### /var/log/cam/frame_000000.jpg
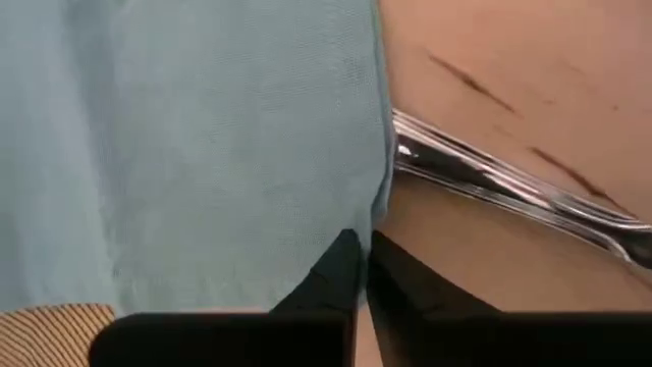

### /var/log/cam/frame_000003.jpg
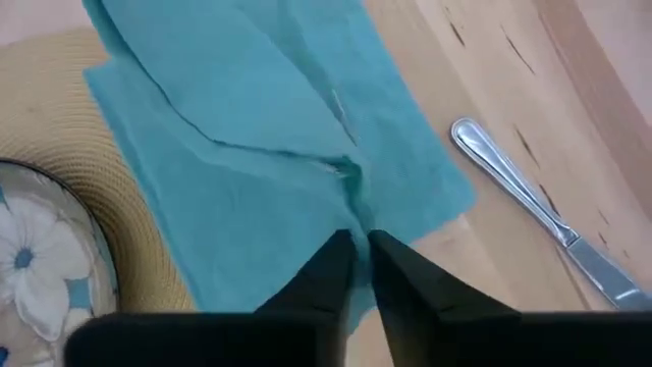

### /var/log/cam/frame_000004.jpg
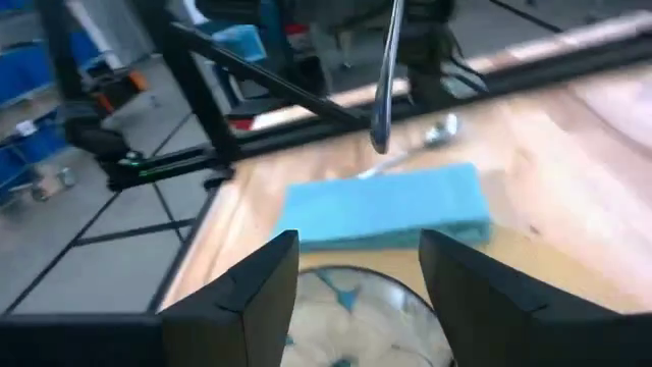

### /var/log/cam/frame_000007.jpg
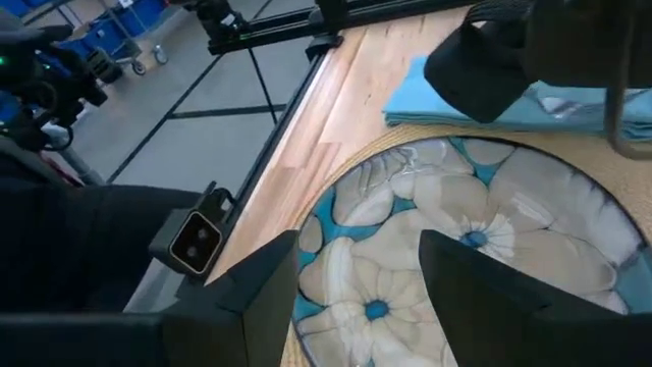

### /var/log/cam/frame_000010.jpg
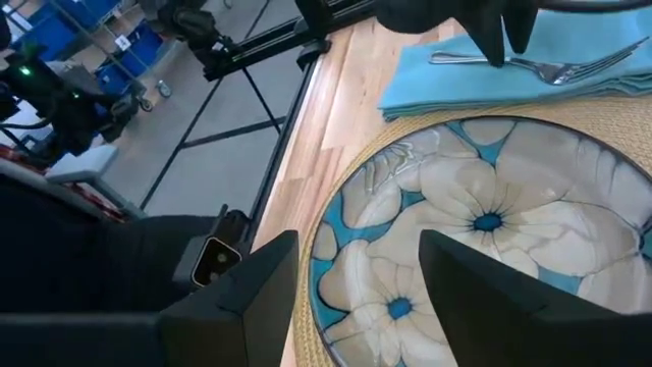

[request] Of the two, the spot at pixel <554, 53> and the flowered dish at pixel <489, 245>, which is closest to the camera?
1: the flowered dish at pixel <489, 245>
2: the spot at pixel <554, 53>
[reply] 1: the flowered dish at pixel <489, 245>
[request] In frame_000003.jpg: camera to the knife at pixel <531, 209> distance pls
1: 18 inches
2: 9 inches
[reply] 2: 9 inches
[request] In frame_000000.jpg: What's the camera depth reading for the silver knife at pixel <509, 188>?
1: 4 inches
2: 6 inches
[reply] 1: 4 inches
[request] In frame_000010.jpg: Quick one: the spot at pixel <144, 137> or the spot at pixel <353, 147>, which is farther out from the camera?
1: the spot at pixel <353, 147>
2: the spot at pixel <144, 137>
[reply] 2: the spot at pixel <144, 137>
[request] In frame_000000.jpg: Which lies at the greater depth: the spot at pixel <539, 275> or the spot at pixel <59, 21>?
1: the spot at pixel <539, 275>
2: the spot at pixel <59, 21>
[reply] 2: the spot at pixel <59, 21>
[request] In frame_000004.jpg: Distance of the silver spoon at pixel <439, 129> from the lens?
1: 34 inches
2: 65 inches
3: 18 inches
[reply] 3: 18 inches
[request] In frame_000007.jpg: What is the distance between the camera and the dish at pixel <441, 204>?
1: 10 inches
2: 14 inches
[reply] 1: 10 inches
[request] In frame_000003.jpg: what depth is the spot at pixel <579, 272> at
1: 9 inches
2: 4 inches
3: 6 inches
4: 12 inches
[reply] 1: 9 inches
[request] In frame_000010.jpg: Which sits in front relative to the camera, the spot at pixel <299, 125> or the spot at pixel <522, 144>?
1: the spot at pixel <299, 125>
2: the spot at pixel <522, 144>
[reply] 2: the spot at pixel <522, 144>
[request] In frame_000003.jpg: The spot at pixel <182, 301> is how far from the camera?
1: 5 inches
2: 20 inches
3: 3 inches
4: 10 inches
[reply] 4: 10 inches
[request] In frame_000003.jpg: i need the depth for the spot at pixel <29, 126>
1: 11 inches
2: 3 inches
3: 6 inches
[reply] 1: 11 inches
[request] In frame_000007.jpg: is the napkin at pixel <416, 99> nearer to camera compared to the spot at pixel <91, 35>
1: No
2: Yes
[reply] 2: Yes
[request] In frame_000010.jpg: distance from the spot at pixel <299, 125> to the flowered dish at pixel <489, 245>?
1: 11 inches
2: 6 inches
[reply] 1: 11 inches
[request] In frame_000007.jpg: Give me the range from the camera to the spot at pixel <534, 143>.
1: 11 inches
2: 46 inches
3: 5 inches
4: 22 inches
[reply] 1: 11 inches
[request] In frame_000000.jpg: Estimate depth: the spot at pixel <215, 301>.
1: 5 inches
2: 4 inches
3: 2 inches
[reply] 1: 5 inches
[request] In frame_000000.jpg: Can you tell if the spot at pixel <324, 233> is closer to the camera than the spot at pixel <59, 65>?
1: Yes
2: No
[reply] 1: Yes
